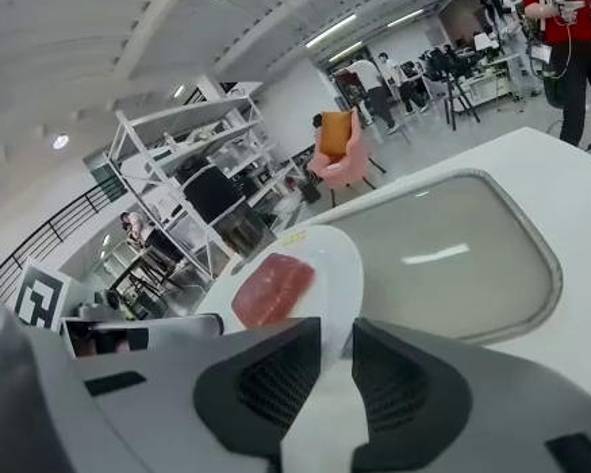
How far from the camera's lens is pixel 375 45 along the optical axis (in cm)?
360.2

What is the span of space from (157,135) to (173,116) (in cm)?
30.5

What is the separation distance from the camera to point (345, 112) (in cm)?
198.4

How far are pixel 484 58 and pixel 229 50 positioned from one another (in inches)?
152.25

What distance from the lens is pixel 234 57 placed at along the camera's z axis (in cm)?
280.8

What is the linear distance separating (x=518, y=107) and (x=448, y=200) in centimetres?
303.2

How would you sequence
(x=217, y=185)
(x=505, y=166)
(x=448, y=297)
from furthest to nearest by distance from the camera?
(x=217, y=185)
(x=505, y=166)
(x=448, y=297)

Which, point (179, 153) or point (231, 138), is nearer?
point (179, 153)

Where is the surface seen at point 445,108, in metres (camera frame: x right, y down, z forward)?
(2.001, -1.765, 1.999)

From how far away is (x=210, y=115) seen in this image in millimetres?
2514

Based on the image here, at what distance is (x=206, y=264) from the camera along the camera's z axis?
2256 millimetres

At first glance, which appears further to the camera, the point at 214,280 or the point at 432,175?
the point at 214,280

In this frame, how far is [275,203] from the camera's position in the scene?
340.7 cm

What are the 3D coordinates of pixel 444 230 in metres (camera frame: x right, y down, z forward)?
(0.174, -0.004, 0.201)

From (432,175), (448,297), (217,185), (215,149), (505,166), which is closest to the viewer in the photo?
(448,297)

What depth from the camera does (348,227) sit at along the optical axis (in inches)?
13.71

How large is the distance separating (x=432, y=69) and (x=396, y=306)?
5.59m

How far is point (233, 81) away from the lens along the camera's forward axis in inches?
148.78

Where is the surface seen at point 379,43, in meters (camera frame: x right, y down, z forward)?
(1.870, -4.852, 3.550)

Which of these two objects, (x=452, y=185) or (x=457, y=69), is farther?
(x=457, y=69)

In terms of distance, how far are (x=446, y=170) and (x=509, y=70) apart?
3.61 m

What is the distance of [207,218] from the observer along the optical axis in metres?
0.39

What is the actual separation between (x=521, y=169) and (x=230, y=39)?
13.467ft
